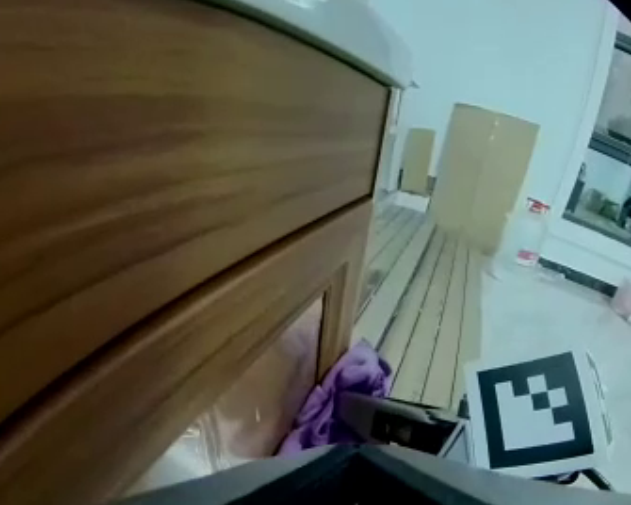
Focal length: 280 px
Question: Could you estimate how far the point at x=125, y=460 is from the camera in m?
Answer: Around 0.061m

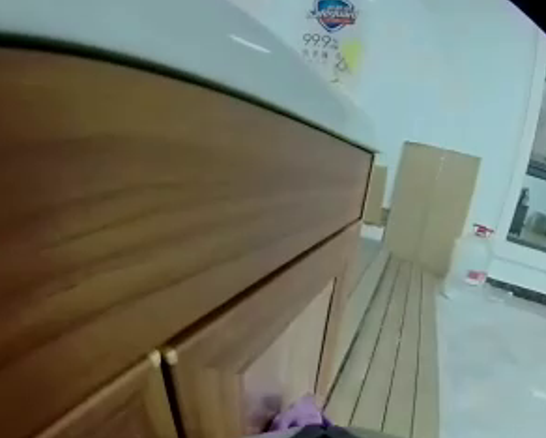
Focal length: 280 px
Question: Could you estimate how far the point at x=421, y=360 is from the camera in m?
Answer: Around 0.881m

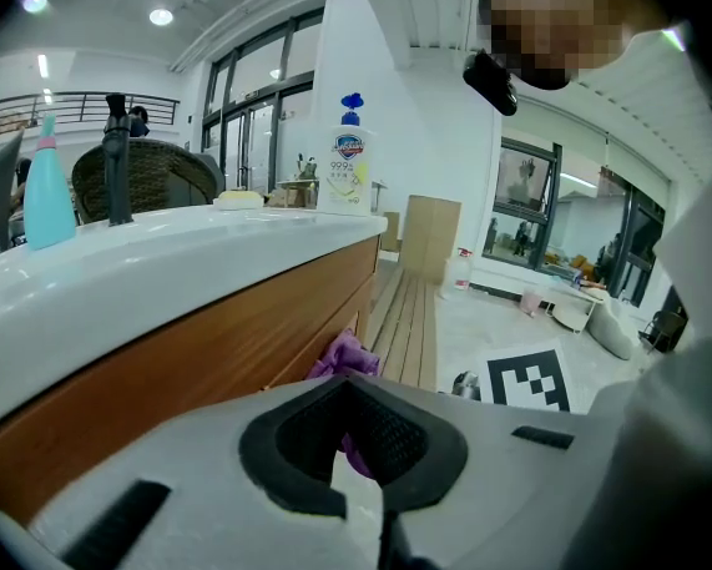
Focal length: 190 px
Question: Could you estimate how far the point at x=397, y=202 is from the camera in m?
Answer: Around 2.152m

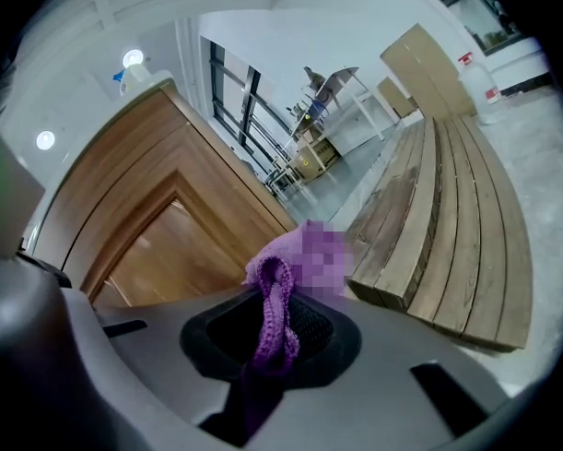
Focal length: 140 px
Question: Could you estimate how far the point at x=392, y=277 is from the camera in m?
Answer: Around 0.310m

